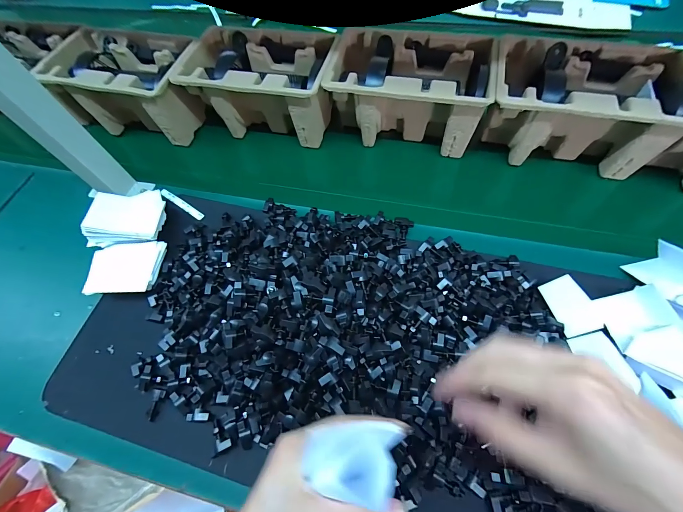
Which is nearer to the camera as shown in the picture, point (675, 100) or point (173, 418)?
point (173, 418)

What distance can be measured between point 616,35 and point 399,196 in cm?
53.0

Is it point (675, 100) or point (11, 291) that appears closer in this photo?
point (675, 100)

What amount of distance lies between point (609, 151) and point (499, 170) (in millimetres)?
137

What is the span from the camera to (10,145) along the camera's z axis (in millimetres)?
696

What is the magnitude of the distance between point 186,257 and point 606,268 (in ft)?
1.715

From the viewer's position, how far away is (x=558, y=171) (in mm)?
465

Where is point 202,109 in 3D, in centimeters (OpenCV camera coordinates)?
(-24.9, -26.2, 54.5)

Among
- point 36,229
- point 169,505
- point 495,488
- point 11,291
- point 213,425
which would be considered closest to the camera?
point 495,488

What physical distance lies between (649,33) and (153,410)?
1011mm

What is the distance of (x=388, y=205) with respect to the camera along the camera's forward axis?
1.891ft

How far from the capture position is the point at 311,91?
408 mm

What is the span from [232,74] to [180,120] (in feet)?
0.425

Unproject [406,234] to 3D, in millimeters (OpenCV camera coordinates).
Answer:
(86, -28, 403)

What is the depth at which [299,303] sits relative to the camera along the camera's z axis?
0.303m

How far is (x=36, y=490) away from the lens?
662mm

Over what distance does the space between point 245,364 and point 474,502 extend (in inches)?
9.76

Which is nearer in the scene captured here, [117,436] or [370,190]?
[117,436]

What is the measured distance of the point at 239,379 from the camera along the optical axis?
313mm

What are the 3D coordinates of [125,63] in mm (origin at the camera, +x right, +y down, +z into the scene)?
(-357, -318, 503)

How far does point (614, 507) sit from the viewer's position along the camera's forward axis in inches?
5.74

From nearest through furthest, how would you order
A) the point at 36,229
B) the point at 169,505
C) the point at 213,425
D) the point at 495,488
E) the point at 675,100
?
the point at 495,488 → the point at 213,425 → the point at 675,100 → the point at 36,229 → the point at 169,505

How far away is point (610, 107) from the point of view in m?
0.350
